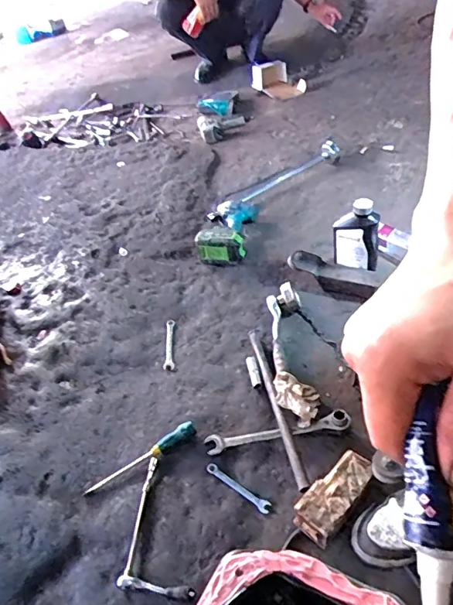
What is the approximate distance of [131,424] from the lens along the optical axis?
3.342 feet

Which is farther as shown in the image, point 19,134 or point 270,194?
point 19,134

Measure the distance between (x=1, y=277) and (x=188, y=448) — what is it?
84.6cm

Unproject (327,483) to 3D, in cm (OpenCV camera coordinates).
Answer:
(17.4, 31.1, 82.1)

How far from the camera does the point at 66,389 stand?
1.095 m

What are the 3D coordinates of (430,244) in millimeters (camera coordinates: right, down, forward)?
(108, -31, 252)

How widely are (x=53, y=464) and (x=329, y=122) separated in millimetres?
1692

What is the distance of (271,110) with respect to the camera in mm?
2282

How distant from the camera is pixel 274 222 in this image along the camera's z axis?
1532 mm

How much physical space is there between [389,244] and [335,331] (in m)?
0.347

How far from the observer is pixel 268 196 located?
66.52 inches

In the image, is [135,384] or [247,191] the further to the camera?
[247,191]

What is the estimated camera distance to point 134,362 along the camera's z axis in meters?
1.141

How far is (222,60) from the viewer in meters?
2.545

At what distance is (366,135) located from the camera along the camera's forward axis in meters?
1.915

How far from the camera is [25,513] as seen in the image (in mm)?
867

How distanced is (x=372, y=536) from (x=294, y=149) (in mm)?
1515

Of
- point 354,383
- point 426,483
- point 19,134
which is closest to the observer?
point 426,483

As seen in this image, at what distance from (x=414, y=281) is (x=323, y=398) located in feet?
2.626

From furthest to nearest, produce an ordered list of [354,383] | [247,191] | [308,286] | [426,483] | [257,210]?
[247,191] > [257,210] > [308,286] > [354,383] > [426,483]

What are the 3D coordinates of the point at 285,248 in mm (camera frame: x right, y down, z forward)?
(174, -158, 1406)

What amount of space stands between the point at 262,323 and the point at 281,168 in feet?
2.873

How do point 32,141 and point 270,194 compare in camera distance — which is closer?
point 270,194
